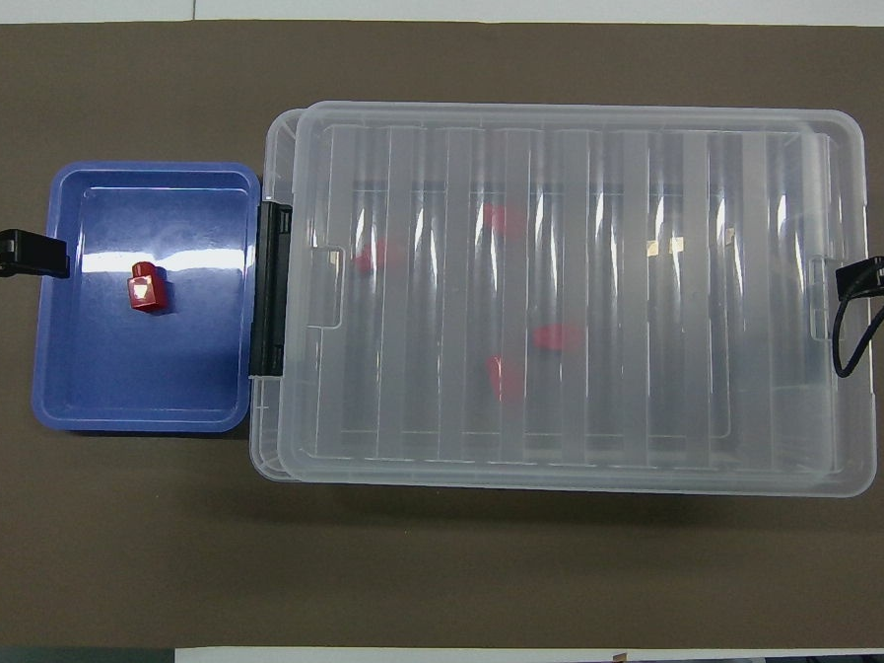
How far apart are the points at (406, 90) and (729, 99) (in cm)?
42.5
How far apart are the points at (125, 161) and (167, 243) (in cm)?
11.8
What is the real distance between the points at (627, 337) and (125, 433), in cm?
61.6
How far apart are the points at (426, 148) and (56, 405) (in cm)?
55.7
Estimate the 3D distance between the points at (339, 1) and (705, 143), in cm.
52.7
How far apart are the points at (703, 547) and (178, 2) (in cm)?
97.6
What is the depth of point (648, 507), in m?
0.832
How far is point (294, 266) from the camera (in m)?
0.690
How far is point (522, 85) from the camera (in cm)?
88.8
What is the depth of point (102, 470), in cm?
83.3
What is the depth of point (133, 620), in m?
0.810
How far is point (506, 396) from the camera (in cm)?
67.7
